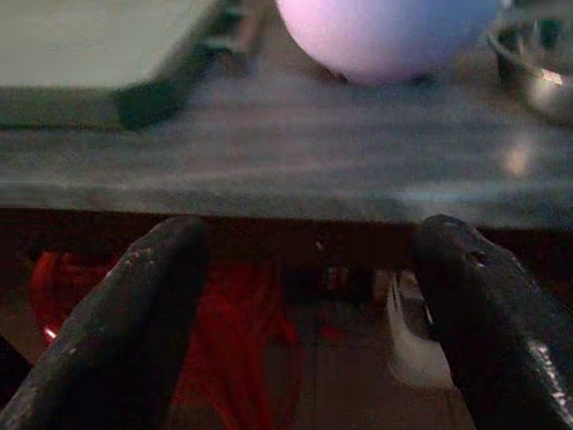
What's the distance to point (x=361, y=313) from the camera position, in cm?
Looks like 92.6 cm.
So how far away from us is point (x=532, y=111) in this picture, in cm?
Somewhere near 22.2 cm.
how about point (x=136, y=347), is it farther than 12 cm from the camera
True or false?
false
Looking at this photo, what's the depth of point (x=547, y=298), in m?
The camera is 0.064 m from point (x=547, y=298).
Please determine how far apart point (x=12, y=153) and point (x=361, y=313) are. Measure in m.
Looks like 0.848 m.
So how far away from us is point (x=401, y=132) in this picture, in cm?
Maybe 20.5 cm.
